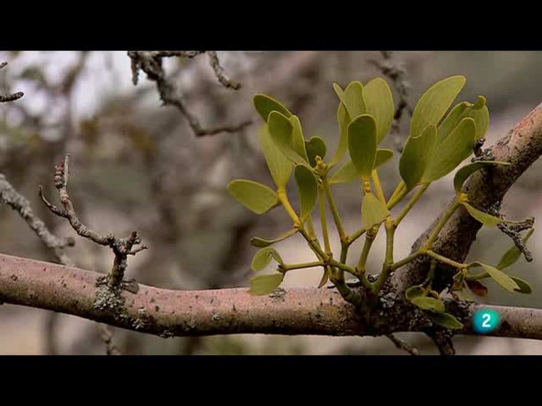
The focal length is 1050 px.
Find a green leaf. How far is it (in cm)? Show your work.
Pixel: (362, 144)
Opposite edges: (361, 115), (364, 179)
Apparent size = sqrt((364 - 361)**2 + (179 - 115)**2) = 64 px
Actual size ~ 3.4 cm
Distance = focal length * actual size / apparent size = 1050 * 3.4 / 64 = 55.8 cm
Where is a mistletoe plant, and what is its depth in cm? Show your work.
Pixel: (362, 166)
Opposite edges: (232, 182), (532, 231)
Apparent size = sqrt((532 - 232)**2 + (231 - 182)**2) = 304 px
Actual size ~ 16.9 cm
Distance = focal length * actual size / apparent size = 1050 * 16.9 / 304 = 58.4 cm
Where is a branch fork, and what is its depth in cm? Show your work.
Pixel: (90, 234)
Opposite edges: (54, 176), (130, 281)
Apparent size = sqrt((130 - 54)**2 + (281 - 176)**2) = 130 px
Actual size ~ 7.6 cm
Distance = focal length * actual size / apparent size = 1050 * 7.6 / 130 = 61.4 cm
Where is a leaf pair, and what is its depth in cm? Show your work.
Pixel: (443, 136)
Opposite edges: (409, 189), (464, 78)
Apparent size = sqrt((464 - 409)**2 + (189 - 78)**2) = 124 px
Actual size ~ 6.8 cm
Distance = focal length * actual size / apparent size = 1050 * 6.8 / 124 = 57.6 cm
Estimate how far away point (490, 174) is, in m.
0.598
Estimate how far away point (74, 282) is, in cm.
65.8
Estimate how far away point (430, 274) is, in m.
0.617
